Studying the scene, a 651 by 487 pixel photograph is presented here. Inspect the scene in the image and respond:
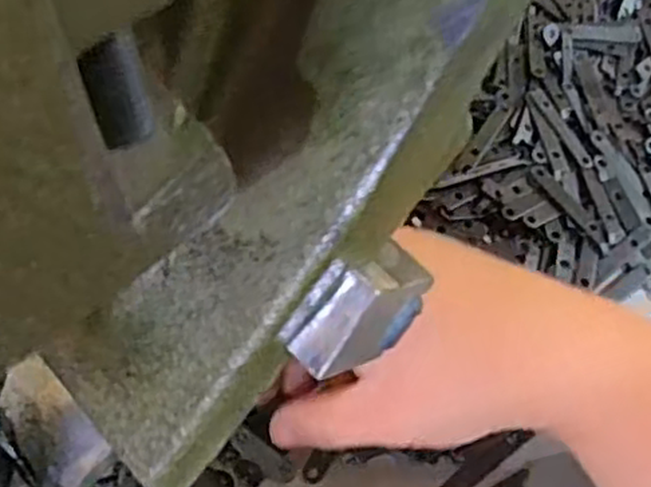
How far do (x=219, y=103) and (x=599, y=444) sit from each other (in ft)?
0.651

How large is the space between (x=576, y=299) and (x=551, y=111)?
16.0 centimetres

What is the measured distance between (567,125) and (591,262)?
7.8cm

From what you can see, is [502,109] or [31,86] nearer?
[31,86]

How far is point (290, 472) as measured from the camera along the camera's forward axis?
312 millimetres

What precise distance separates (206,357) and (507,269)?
0.533 ft

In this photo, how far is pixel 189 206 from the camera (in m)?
0.091

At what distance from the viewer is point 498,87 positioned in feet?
1.361

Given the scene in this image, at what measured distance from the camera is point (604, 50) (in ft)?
1.396

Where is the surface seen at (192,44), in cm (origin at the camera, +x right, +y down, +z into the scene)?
(-1.9, -2.8, 11.3)

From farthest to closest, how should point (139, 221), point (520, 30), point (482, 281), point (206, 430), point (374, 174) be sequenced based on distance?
point (520, 30) > point (482, 281) > point (206, 430) > point (374, 174) > point (139, 221)

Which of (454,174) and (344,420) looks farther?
(454,174)

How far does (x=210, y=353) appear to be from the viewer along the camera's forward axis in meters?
0.134

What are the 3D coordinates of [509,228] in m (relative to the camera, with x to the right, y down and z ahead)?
(0.087, -0.007, 0.369)

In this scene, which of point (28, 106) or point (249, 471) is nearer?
point (28, 106)

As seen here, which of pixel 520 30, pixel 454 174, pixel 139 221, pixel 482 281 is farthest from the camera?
pixel 520 30

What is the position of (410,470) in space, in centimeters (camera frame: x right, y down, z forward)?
(3.5, 9.3, 31.8)

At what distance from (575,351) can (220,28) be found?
0.622 ft

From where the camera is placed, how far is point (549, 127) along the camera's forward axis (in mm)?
396

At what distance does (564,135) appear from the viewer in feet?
1.301

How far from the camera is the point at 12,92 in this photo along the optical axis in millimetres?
62

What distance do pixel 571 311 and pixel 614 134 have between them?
0.555 feet

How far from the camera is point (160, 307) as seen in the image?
0.138 m
